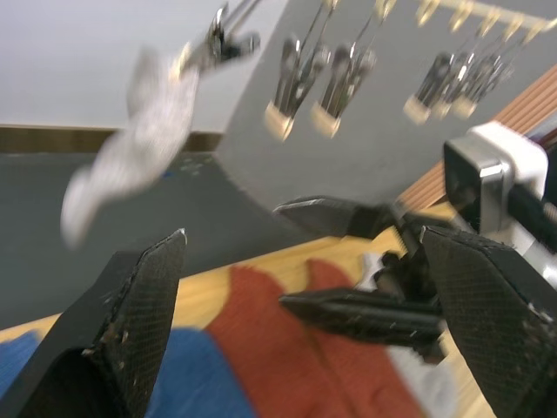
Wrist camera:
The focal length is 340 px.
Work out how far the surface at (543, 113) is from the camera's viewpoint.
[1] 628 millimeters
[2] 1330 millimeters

1

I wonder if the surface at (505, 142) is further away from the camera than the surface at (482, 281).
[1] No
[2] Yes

2

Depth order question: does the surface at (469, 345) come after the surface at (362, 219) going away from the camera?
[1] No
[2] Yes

1

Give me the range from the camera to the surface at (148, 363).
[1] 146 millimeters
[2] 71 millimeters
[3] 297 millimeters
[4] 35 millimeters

2

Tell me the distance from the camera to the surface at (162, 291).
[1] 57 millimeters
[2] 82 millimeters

2

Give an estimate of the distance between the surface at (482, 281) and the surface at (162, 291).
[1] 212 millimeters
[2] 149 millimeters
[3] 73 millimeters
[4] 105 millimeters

3

